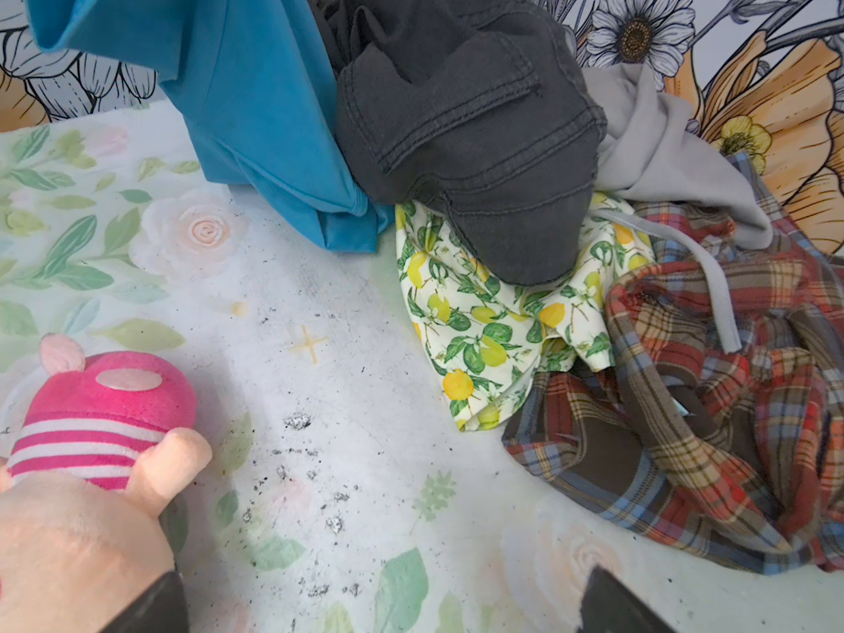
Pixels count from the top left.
> Rotate the picture 90 degrees anticlockwise: which edge, top or bottom, is the plaid cloth at (826, 459) now closer to?
a: top b: bottom
a
> A hand reaching in from which edge of the photo is less likely to knock the light grey garment at (658, 163), right or left?
a: left b: right
a
> To move the light grey garment at (658, 163) toward the middle of the image, do I slide it right or left?
a: left b: right
a
